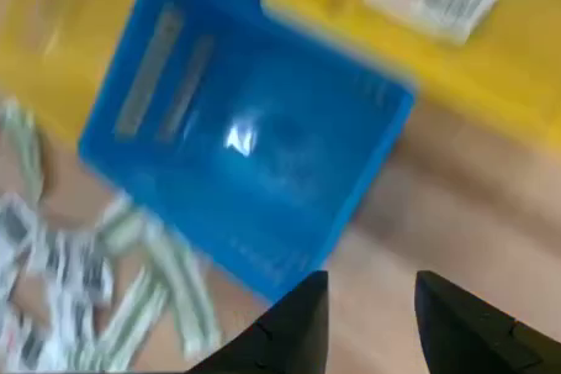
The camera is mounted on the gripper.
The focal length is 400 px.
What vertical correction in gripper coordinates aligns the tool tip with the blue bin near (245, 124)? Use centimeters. up by 2.4
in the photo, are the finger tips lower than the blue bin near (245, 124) yes
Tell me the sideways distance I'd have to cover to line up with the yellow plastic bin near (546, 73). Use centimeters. right by 8.7
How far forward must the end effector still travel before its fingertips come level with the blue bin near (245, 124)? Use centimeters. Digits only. 14.9
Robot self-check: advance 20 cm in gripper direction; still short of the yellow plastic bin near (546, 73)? no
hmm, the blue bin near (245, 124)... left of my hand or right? left
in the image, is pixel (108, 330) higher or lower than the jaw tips lower
